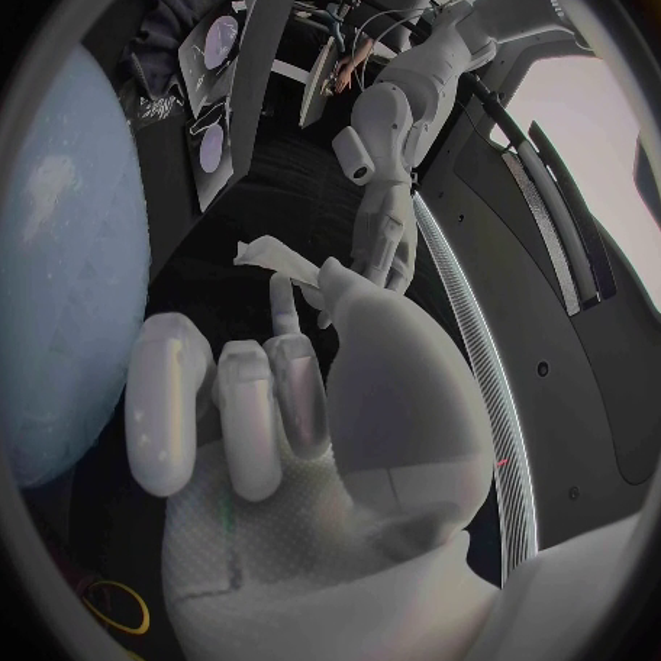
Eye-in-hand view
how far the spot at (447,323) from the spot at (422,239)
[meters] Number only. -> 1.029
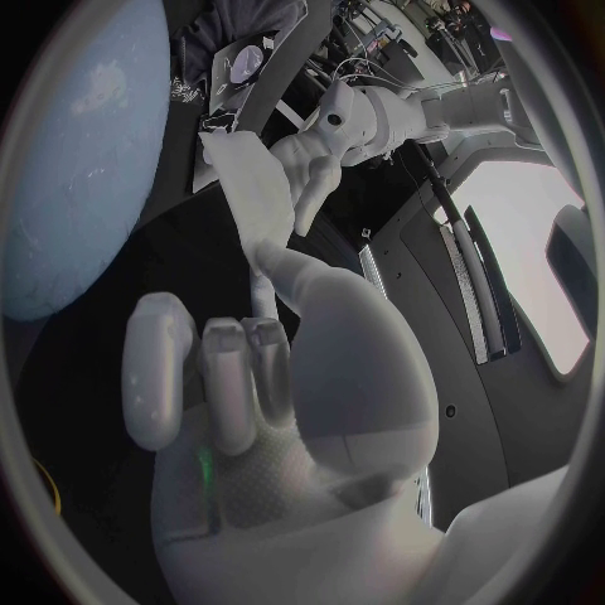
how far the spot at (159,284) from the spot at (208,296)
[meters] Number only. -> 0.224
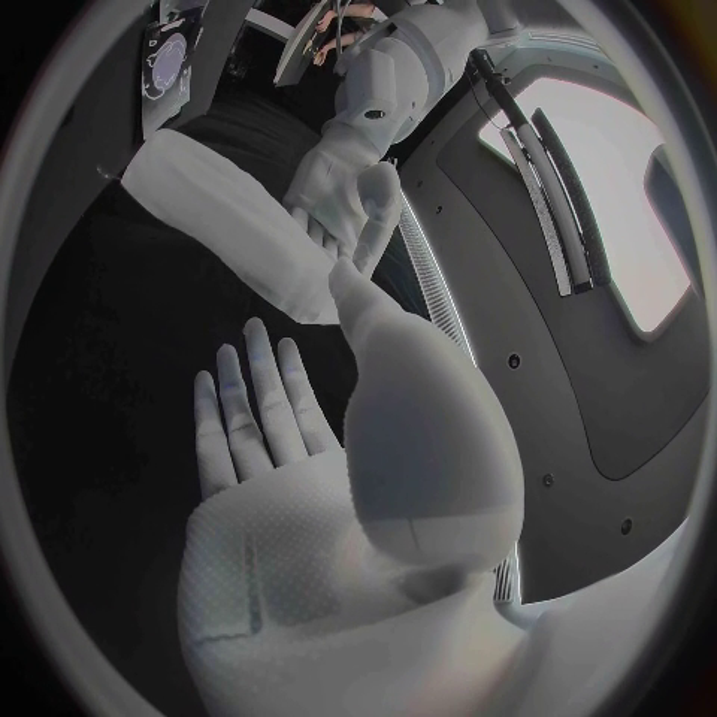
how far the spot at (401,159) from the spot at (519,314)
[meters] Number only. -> 2.280
